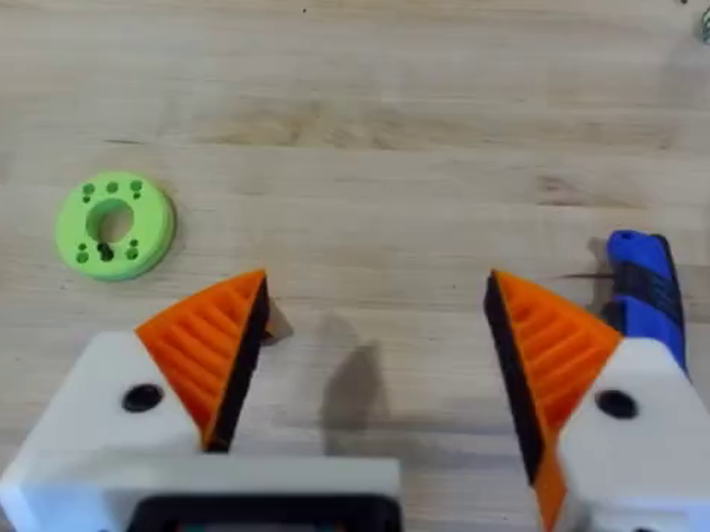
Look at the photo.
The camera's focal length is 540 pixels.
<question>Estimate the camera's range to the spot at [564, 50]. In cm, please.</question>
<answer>Roughly 47.7 cm.</answer>
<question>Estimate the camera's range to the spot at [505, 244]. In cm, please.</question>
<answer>Roughly 42.9 cm.</answer>
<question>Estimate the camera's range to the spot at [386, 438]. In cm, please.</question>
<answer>Roughly 39.2 cm.</answer>
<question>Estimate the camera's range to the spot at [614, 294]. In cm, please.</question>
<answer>Roughly 39.4 cm.</answer>
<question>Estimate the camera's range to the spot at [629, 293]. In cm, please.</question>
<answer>Roughly 38.2 cm.</answer>
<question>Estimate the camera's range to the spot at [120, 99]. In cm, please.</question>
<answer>Roughly 47.9 cm.</answer>
